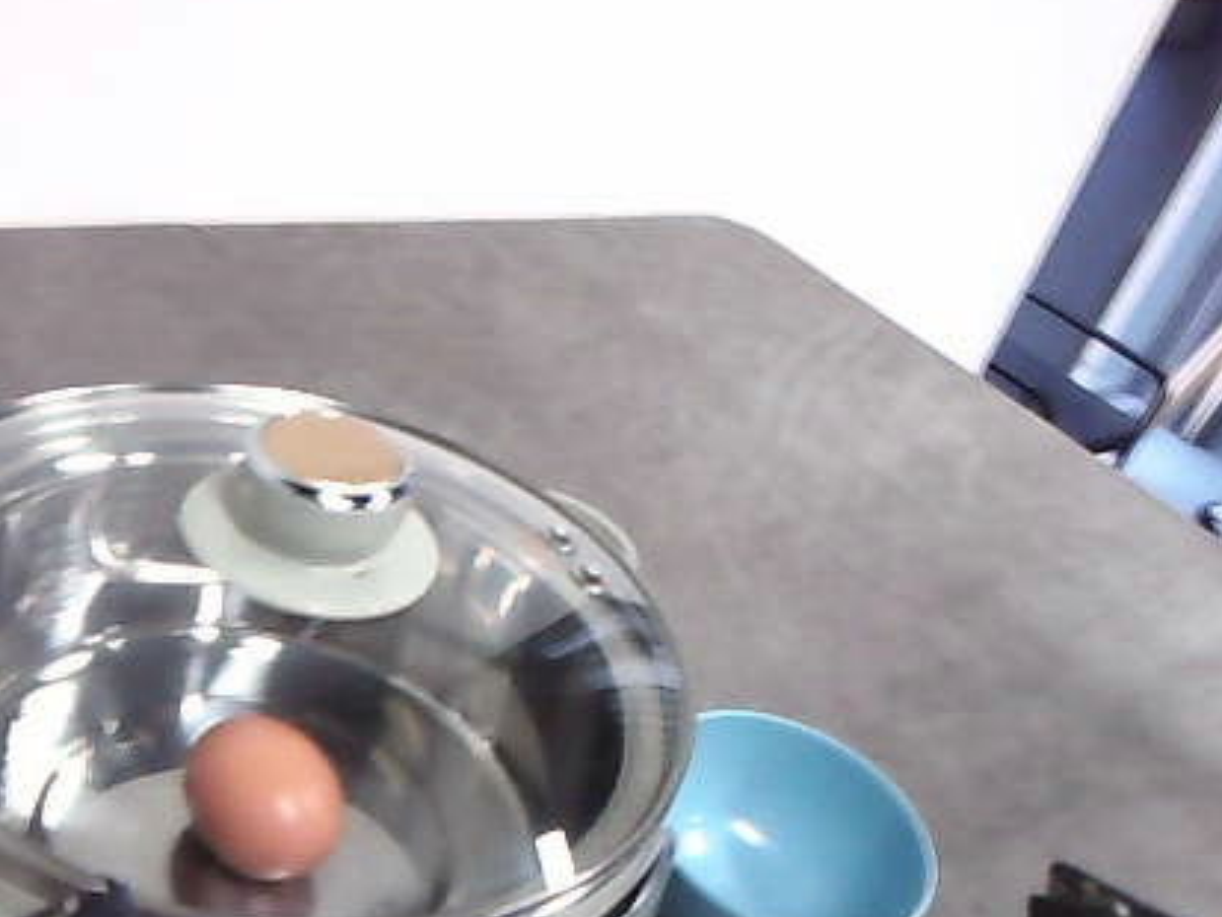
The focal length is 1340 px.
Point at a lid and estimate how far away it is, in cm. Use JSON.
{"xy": [107, 569], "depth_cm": 42.8}
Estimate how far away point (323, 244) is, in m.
0.911
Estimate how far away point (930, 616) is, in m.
0.763
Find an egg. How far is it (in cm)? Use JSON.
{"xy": [258, 782], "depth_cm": 40.2}
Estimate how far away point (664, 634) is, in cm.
44.5
